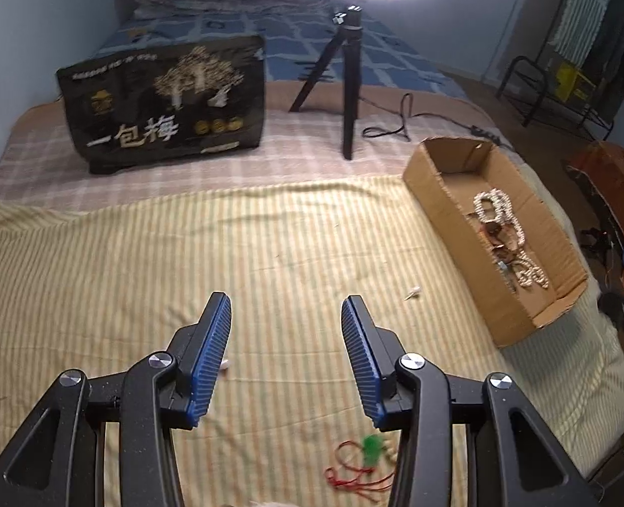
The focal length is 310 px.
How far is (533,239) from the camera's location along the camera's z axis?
1.197 feet

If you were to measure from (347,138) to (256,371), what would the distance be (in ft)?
1.029

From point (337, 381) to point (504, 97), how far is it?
2.259m

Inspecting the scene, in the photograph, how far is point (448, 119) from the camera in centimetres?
53.2

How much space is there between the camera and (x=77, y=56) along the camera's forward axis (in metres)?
0.472

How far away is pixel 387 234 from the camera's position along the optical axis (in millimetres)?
338

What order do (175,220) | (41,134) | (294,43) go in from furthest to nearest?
(294,43) > (41,134) > (175,220)

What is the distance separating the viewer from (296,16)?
2.760 feet

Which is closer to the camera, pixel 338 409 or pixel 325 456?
pixel 325 456

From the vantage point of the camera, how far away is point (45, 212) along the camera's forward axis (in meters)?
0.256

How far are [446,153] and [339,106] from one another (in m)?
0.201

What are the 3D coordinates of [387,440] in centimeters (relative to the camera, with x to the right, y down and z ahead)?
(6.5, 15.7, 22.0)

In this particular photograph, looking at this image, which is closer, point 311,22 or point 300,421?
point 300,421

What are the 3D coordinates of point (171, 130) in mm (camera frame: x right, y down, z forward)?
(-161, -141, 311)

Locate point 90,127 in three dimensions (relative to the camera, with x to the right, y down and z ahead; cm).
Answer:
(-24.6, -13.6, 26.0)

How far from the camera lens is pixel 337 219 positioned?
0.335 m

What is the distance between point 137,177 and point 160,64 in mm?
138

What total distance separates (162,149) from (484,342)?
1.394 feet

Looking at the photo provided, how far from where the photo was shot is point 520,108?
61.14 inches

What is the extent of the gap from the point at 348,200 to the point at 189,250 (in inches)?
7.26

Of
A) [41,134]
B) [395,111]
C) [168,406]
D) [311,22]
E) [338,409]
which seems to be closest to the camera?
[168,406]

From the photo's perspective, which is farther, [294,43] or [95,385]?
[294,43]

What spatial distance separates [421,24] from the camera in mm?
1394
